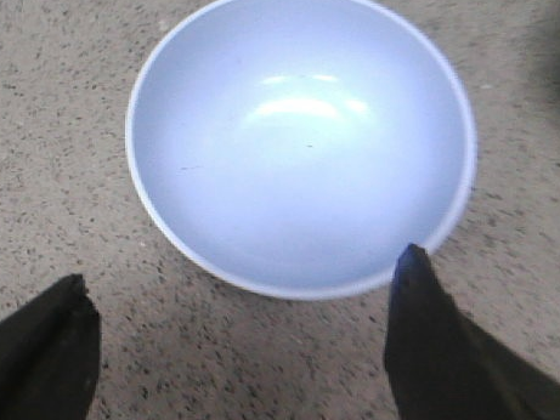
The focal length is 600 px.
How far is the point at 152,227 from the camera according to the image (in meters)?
0.27

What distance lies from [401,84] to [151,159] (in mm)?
112

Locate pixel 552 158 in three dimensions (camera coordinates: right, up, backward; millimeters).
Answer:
(129, 25, -292)

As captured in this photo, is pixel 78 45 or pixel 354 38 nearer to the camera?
pixel 354 38

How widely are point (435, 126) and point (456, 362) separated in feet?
0.56

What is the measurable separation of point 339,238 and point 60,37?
178mm

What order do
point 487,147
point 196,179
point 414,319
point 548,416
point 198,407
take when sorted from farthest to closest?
point 487,147, point 196,179, point 198,407, point 414,319, point 548,416

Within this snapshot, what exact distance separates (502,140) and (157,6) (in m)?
0.19

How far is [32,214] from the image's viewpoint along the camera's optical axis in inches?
10.64

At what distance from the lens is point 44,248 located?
0.869ft

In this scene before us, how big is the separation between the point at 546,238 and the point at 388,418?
10.8 cm

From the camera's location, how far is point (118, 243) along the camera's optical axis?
0.879 ft

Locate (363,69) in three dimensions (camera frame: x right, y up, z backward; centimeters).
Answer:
(3.8, 6.3, -27.0)

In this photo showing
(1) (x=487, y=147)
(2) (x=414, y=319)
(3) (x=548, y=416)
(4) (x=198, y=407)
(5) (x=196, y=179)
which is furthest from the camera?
(1) (x=487, y=147)

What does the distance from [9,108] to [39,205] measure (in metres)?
0.06

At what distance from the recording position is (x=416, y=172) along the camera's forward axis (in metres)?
0.26

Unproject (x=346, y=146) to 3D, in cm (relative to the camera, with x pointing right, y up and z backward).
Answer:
(3.1, 3.0, -28.0)

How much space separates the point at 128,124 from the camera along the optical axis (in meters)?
0.23

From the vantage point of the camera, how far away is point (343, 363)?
0.25 m

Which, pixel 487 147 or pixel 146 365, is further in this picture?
pixel 487 147

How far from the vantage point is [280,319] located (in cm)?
26.0

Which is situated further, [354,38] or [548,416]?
[354,38]

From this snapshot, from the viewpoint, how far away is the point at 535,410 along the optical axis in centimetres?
7.5
